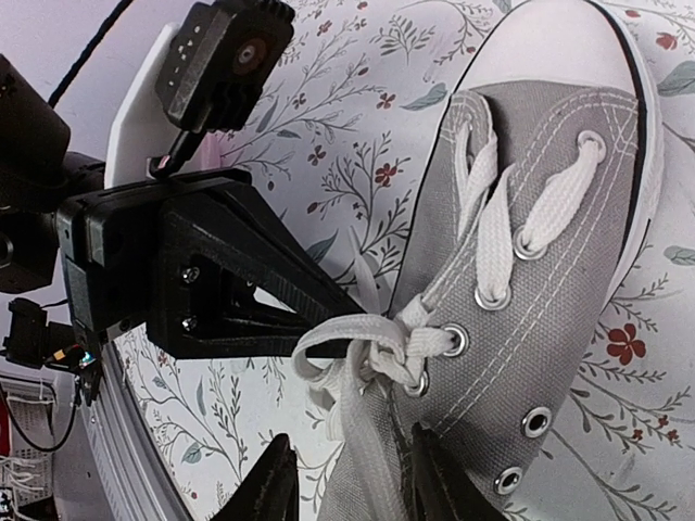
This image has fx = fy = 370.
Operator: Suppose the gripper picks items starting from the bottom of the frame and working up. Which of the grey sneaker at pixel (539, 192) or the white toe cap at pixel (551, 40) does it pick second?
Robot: the white toe cap
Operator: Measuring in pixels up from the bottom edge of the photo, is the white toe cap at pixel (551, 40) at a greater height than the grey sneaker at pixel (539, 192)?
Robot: yes
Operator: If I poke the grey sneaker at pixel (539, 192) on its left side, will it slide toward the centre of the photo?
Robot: no
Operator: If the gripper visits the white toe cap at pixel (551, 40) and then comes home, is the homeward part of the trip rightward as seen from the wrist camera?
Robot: no
